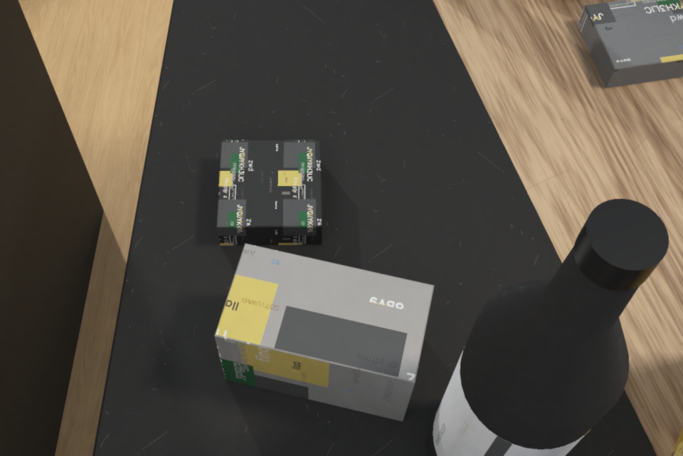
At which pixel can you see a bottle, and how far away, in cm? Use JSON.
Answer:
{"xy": [551, 345], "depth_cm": 36.5}

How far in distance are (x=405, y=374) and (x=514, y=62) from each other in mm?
344

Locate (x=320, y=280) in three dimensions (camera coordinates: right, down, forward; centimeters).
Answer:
(-1.3, 3.3, 54.4)

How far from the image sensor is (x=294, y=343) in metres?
0.522

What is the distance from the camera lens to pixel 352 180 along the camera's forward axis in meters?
0.676

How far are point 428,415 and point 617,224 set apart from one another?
0.303m

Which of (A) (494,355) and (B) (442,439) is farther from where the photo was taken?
(B) (442,439)

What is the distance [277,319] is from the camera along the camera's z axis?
0.529 m

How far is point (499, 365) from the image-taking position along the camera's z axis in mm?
391

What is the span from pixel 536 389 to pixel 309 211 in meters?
0.283

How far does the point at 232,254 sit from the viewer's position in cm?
64.0

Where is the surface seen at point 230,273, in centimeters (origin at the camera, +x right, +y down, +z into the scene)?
(-8.2, 3.4, 63.2)

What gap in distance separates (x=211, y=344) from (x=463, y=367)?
0.232 m

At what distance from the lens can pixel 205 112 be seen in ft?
2.312

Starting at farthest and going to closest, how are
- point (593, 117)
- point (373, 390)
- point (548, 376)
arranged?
point (593, 117)
point (373, 390)
point (548, 376)

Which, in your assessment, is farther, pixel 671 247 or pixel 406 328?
pixel 671 247

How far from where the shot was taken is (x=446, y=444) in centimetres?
50.1

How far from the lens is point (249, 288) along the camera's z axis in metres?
0.539
